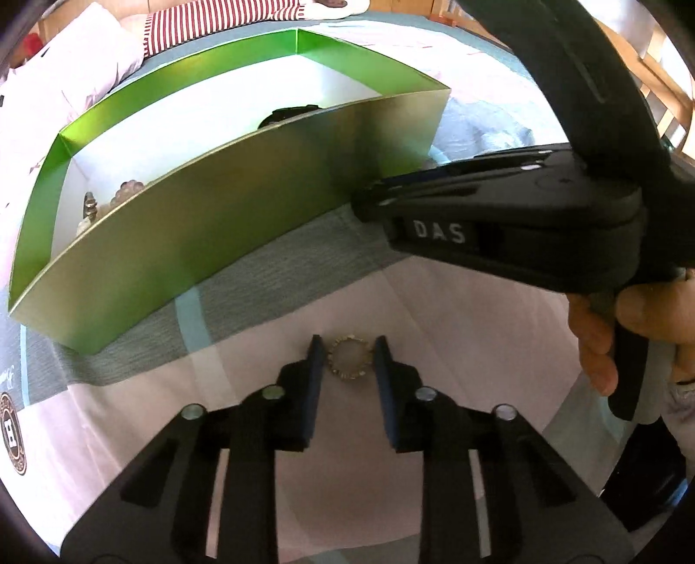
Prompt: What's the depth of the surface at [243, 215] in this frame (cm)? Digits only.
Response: 11.4

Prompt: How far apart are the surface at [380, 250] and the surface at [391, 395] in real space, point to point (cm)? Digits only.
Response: 8.7

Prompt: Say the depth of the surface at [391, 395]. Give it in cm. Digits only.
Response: 8.2

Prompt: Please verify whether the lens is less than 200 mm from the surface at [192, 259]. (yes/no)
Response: Yes

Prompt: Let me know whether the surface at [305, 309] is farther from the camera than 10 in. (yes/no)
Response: No

